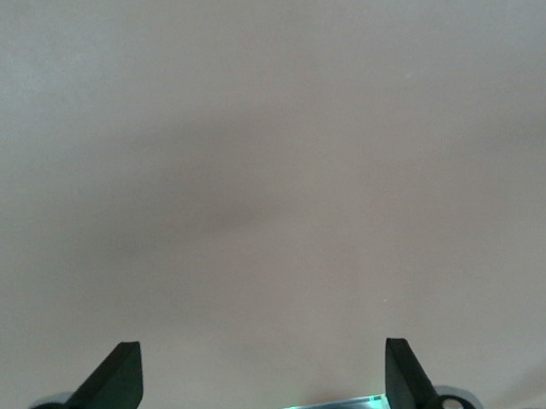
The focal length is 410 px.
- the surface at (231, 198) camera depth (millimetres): 545
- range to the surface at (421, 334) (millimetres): 619
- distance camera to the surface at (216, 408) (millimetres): 704
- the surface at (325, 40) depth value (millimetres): 458
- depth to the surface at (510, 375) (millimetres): 642
